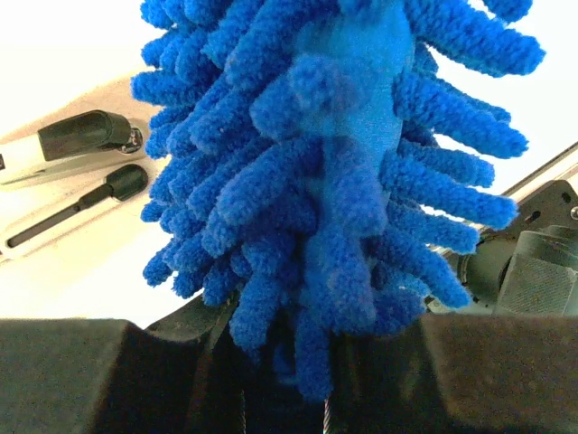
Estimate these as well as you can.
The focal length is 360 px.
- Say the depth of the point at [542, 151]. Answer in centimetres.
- around 32.6 cm
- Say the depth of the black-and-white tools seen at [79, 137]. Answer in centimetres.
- around 27.1 cm
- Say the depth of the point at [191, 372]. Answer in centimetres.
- around 5.2 cm
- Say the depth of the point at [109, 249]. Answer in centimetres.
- around 33.1 cm
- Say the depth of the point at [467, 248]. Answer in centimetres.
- around 9.7 cm
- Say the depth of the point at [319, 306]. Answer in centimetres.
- around 7.5 cm
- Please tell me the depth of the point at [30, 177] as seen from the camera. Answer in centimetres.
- around 31.6 cm
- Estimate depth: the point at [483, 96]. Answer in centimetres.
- around 32.2 cm
